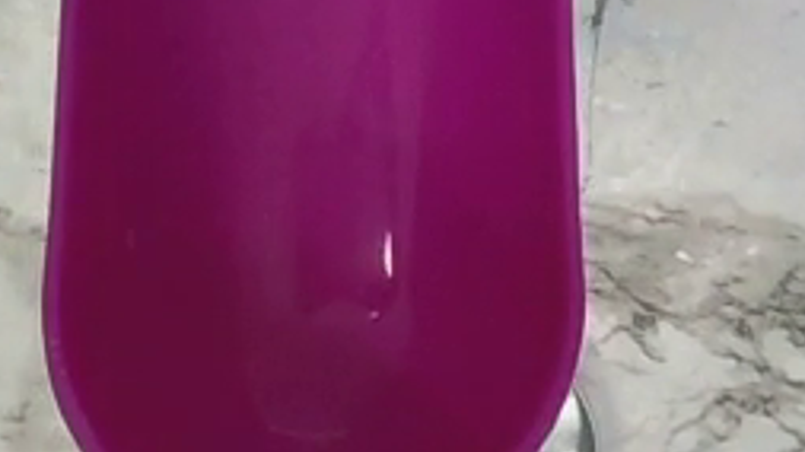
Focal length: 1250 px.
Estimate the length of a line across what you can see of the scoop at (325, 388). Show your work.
Physical size ≈ 5.1 cm
Edge pixels: (55, 388), (564, 388)
Size in the image = 564 - 55 = 509 px
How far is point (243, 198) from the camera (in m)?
0.147
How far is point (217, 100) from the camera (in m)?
0.152
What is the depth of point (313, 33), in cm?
15.6
